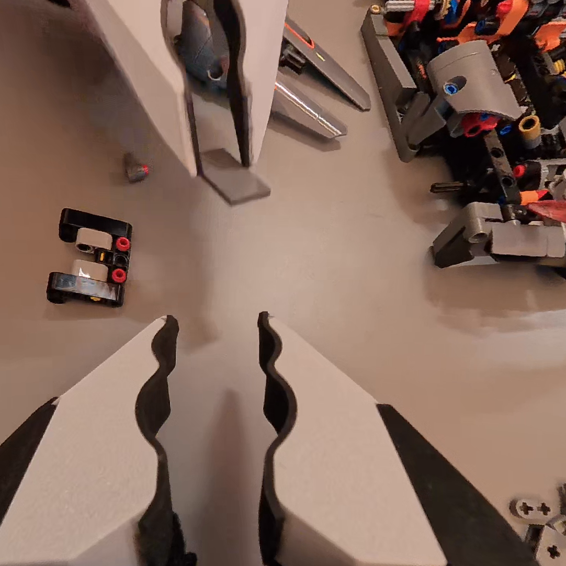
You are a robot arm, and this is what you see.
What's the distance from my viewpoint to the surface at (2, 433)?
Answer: 143 mm
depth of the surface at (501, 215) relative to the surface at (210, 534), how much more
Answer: 66 mm
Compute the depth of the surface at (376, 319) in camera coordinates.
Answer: 205 mm
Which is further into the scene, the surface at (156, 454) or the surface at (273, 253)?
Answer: the surface at (273, 253)
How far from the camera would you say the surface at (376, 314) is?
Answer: 206 mm
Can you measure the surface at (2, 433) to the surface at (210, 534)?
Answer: 91 mm
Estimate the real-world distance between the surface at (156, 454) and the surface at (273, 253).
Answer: 145 mm
